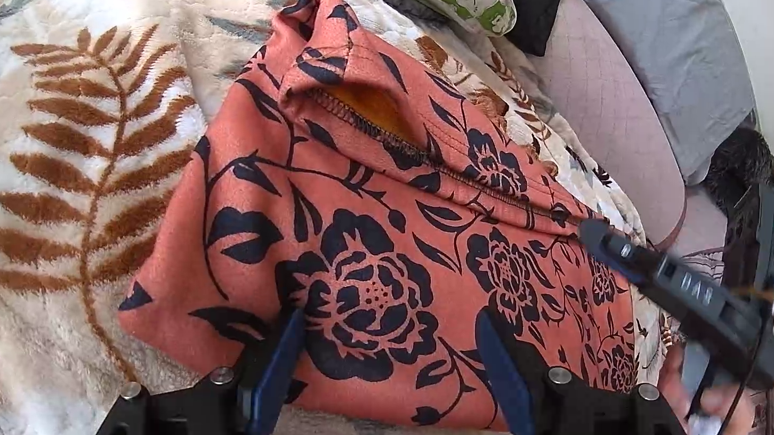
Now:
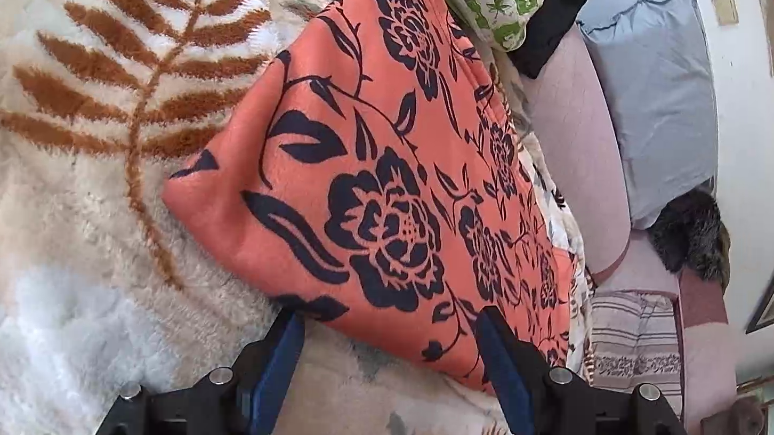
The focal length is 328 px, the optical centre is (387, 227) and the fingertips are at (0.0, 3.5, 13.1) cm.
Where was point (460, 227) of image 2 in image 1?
[469, 262]
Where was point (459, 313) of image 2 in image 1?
[461, 367]
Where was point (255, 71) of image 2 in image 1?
[185, 166]
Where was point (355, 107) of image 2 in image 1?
[290, 179]
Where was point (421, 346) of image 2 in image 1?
[407, 413]
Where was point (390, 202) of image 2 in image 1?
[343, 275]
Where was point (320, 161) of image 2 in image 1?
[263, 256]
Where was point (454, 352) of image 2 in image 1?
[459, 411]
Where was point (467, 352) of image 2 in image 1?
[479, 407]
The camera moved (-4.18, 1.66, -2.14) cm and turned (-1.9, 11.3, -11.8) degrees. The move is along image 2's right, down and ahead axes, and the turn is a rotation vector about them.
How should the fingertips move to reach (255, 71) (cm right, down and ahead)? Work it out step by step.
Match in image 1: (185, 166)
Lens distortion: too large to triangulate
Estimated depth ≈ 12.2 cm
Right of the camera ≈ -5.8 cm
Down from the camera ≈ -6.8 cm
From the fingertips = (right, down, depth) − fingertips = (-5.8, -6.8, 12.2) − (0.0, 3.5, 13.1) = (-5.8, -10.3, -0.9) cm
Would closing now pinch that exact spot? no
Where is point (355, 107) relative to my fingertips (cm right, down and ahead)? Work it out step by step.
Match in image 1: (290, 179)
Lens distortion: small
Without the rotation = (290, 179) rotated by (1.9, -11.3, 11.8) degrees = (228, 136)
Parallax in x = 228 − 355 = -127 px
Pixels from centre = 228 − 387 = -159 px
Depth = (focal length × move right − pixels from centre × move ahead) / parallax = (328 × (-4.18) − (-159) × (-2.14)) / (-127) = (-1371.04 − 340.26) / (-127) = -1711.3 / (-127) = 13.5 cm
Right of the camera ≈ -1.4 cm
Down from the camera ≈ -5.2 cm
From the fingertips = (right, down, depth) − fingertips = (-1.4, -5.2, 13.5) − (0.0, 3.5, 13.1) = (-1.4, -8.7, 0.4) cm
Would closing now pinch that exact spot? no
